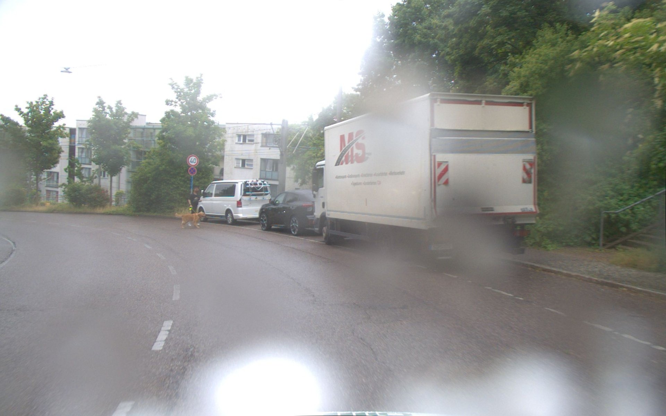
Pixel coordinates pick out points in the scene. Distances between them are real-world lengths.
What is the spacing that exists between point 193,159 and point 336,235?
1540 cm

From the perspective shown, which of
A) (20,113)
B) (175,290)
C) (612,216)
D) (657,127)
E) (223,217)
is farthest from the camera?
(20,113)

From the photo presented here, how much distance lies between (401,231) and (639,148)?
5.11 meters

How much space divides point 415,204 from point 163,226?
58.7ft

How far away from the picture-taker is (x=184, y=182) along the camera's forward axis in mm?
30521

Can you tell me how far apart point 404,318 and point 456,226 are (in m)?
4.15

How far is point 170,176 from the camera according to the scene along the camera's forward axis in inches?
1216

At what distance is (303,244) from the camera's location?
56.4 feet

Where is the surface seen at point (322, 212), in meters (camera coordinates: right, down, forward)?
(-0.49, 0.23, 17.43)

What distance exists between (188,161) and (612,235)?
70.7 ft

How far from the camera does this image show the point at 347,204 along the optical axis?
1502 centimetres

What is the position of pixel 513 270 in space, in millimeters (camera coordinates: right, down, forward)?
(3498, 1252, 11219)

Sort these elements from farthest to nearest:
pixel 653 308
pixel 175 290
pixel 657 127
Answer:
pixel 657 127
pixel 175 290
pixel 653 308

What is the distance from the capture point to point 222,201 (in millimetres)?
26159

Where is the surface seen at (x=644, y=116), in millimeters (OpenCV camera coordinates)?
(5705, -1565, 10443)

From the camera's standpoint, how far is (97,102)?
3584cm

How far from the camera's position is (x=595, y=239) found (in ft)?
47.2

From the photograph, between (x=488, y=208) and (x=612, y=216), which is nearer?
(x=488, y=208)

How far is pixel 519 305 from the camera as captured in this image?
786cm

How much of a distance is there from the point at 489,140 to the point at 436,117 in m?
1.33

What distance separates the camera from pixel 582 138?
16205 millimetres

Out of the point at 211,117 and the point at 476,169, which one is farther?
the point at 211,117

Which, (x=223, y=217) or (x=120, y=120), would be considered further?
(x=120, y=120)
